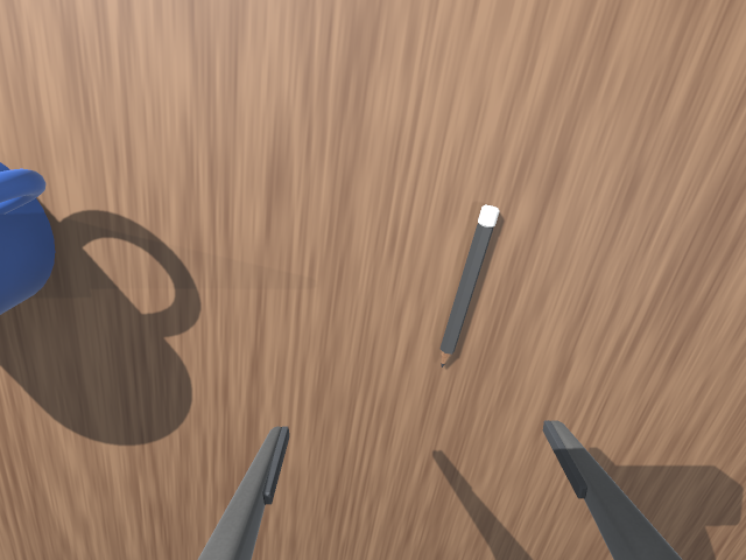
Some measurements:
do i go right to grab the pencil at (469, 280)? Yes.
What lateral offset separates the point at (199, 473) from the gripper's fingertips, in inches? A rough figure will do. 5 in left.
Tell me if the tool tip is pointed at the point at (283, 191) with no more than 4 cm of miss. No.
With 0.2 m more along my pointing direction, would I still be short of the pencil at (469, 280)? No.
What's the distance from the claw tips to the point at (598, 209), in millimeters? 146 mm.
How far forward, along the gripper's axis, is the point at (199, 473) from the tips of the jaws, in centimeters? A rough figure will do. 10 cm.
